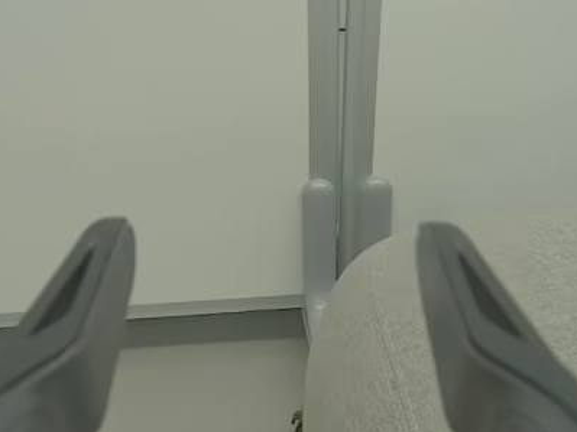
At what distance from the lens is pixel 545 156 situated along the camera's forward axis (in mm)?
833

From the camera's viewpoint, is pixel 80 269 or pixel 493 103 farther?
pixel 493 103

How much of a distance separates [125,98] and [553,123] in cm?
48.1

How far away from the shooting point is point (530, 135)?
819 mm

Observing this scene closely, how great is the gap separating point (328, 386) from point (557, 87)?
50.5cm

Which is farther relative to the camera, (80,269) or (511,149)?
(511,149)

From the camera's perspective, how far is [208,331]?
94.6cm

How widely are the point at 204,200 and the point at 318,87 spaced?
0.19m

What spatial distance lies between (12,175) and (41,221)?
6.5 centimetres

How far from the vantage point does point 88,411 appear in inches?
3.47

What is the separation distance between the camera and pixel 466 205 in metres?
0.85

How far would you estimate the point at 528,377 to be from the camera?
0.269 feet

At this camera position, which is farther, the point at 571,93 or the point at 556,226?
the point at 571,93

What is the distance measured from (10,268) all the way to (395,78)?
1.648 feet

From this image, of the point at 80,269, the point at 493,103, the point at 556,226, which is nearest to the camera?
the point at 80,269

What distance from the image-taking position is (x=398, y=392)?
376 millimetres

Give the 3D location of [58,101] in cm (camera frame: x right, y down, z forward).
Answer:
(-25.0, -12.4, 75.3)

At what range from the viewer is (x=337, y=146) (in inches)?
31.87

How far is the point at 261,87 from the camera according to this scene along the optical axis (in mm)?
770

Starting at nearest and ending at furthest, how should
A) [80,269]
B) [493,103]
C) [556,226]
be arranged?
[80,269] < [556,226] < [493,103]

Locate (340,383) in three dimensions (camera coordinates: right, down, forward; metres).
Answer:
(0.031, 0.101, 0.432)

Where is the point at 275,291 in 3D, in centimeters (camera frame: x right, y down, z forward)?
(-1.7, 9.4, 89.0)

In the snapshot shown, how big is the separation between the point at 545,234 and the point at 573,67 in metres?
0.39
